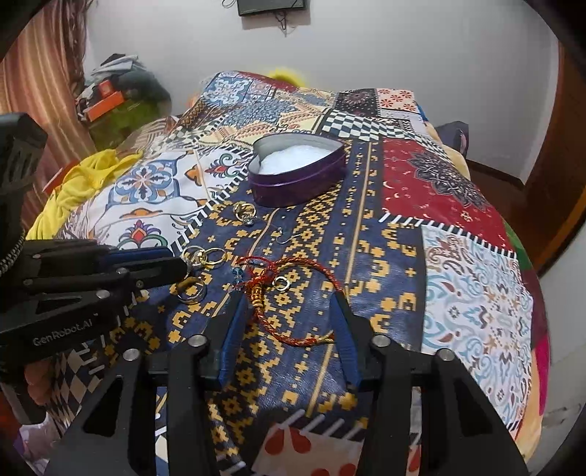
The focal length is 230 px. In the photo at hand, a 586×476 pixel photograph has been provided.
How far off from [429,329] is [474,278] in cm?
5.7

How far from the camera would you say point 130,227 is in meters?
0.17

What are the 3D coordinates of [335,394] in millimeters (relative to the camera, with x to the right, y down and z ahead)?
(25, 76, 92)

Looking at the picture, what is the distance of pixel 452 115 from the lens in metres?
1.01

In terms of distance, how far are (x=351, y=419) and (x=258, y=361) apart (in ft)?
0.19

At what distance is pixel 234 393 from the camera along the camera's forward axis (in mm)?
94

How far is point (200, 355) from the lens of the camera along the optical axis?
0.07 metres

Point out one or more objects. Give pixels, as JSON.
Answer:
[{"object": "small silver ring", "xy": [281, 283]}, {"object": "yellow cloth", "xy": [81, 183]}]

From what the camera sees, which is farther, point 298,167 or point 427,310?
point 298,167

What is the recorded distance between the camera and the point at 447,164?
0.24 m

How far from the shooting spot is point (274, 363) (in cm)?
10.7

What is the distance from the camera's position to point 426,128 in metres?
0.48

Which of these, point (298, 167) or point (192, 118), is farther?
point (192, 118)

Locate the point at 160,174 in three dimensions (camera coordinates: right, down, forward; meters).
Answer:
(-0.148, -0.081, 0.231)

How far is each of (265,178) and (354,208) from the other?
0.258 ft

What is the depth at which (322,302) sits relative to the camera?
0.434 feet

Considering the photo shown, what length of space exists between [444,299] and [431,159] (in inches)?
8.16

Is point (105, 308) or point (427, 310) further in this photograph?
point (427, 310)
